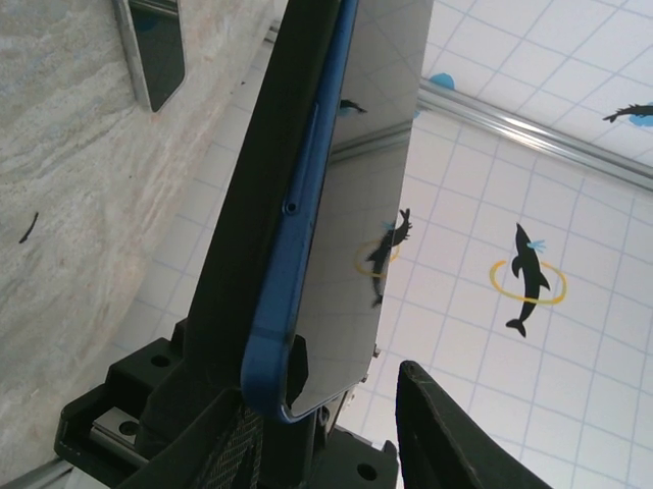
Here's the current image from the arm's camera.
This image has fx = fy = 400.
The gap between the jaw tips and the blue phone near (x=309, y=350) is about 29 millimeters.
